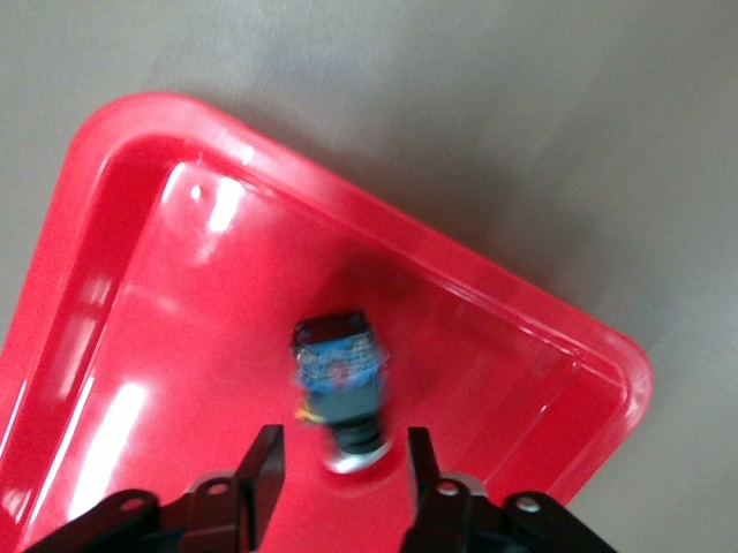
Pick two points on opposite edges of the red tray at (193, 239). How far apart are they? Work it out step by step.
Actual span ≈ 23.6 cm
Edge pixels: (13, 322), (601, 324)
Apparent span = √((601 − 13)² + (324 − 322)²) = 588 px
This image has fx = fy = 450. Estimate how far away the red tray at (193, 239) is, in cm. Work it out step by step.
Depth = focal length × actual span / apparent span = 450 × 23.6 / 588 = 18.1 cm
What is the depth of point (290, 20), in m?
0.167
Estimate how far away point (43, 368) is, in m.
0.184
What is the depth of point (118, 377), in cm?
21.3
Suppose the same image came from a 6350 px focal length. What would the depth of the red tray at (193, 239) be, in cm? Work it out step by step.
Depth = focal length × actual span / apparent span = 6350 × 23.6 / 588 = 254.9 cm
